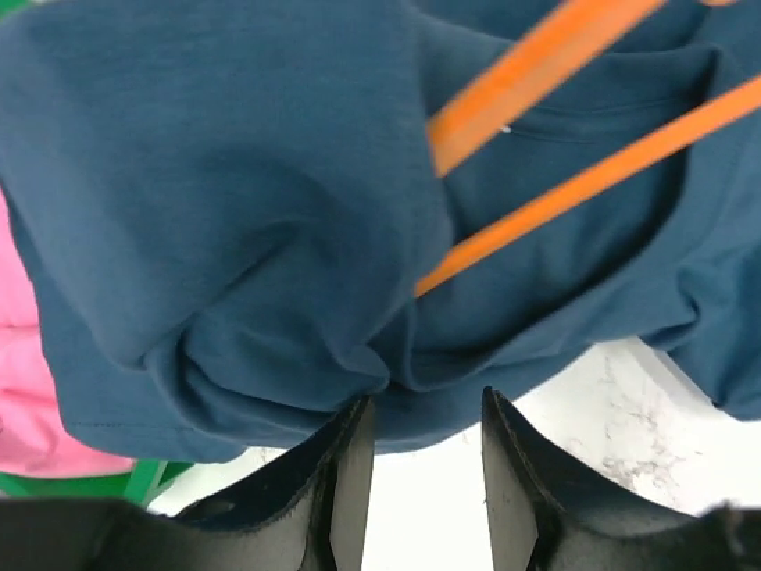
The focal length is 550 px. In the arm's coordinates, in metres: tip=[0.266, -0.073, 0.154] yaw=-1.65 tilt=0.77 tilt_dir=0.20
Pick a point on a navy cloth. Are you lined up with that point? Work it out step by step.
Navy cloth: pixel (232, 209)
Going straight down, the gripper lands at: (449, 381)
Gap right in the image ≈ -0.021 m
Gap up in the image ≈ 0.048 m
Image right, in the arm's axes = (cos(yaw), sin(yaw)) = (cos(-1.65), sin(-1.65)) = (-0.079, -0.997)
Image up, in the arm's axes = (-sin(yaw), cos(yaw)) = (0.997, -0.079)
Move = gap right * image right + gap up * image up = -0.021 * (-0.079, -0.997) + 0.048 * (0.997, -0.079) = (0.050, 0.017) m
Goal = tip + move = (0.266, -0.073) + (0.050, 0.017) = (0.316, -0.056) m
Distance to move = sqrt(0.050^2 + 0.017^2) = 0.053 m
Lined up (within 0.02 m)? 0.053 >= 0.02, so no
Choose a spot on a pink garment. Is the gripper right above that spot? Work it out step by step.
Pink garment: pixel (25, 441)
Going straight down, the gripper lands at: (449, 381)
Gap right in the image ≈ -0.271 m
Gap up in the image ≈ -0.067 m
Image right, in the arm's axes = (cos(yaw), sin(yaw)) = (cos(-1.65), sin(-1.65)) = (-0.079, -0.997)
Image up, in the arm's axes = (-sin(yaw), cos(yaw)) = (0.997, -0.079)
Move = gap right * image right + gap up * image up = -0.271 * (-0.079, -0.997) + (-0.067) * (0.997, -0.079) = (-0.045, 0.275) m
Goal = tip + move = (0.266, -0.073) + (-0.045, 0.275) = (0.221, 0.202) m
Distance to move = sqrt((-0.045)^2 + 0.275^2) = 0.279 m
Lined up (within 0.02 m)? 0.279 >= 0.02, so no
